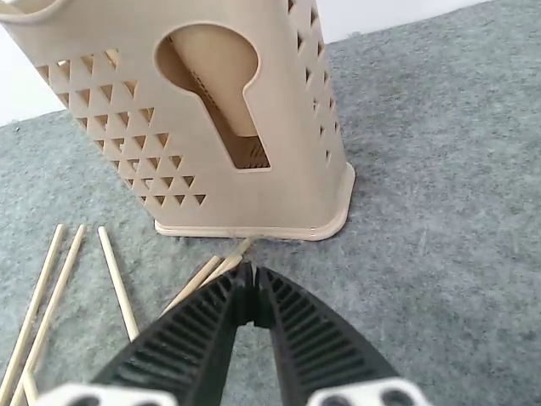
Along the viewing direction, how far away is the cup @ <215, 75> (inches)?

I'd say 7 inches.

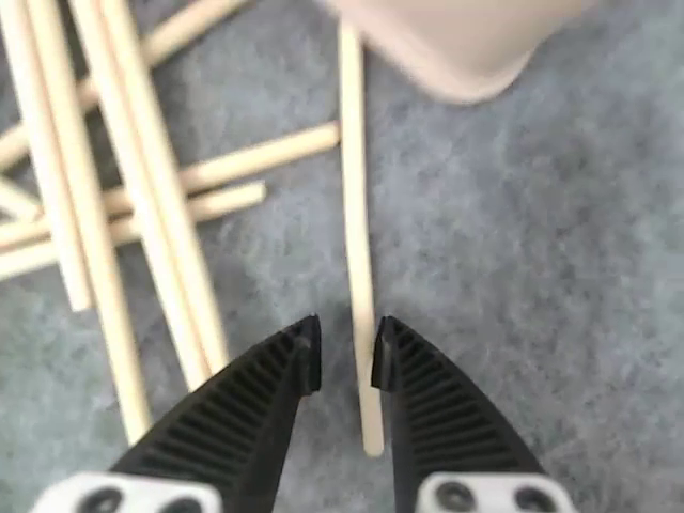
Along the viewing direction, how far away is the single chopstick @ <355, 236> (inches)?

I'd say 5 inches.

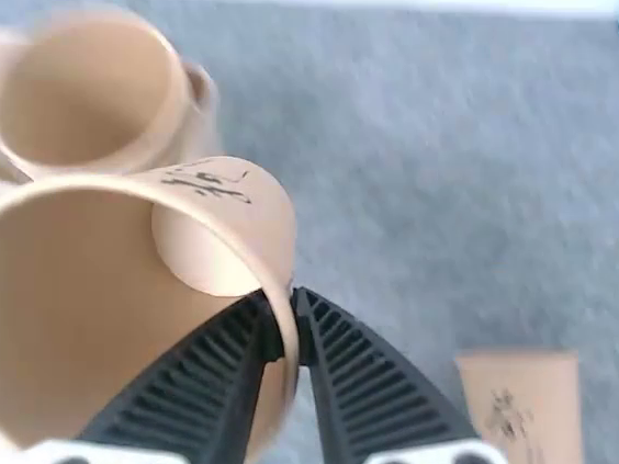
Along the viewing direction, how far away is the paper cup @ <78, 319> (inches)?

I'd say 6 inches.

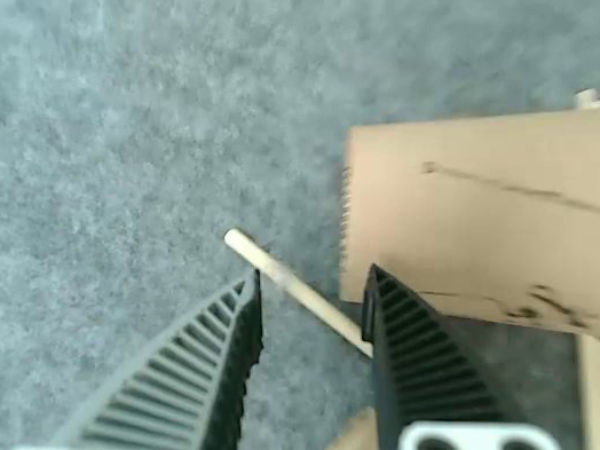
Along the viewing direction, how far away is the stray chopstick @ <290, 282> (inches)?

I'd say 7 inches.

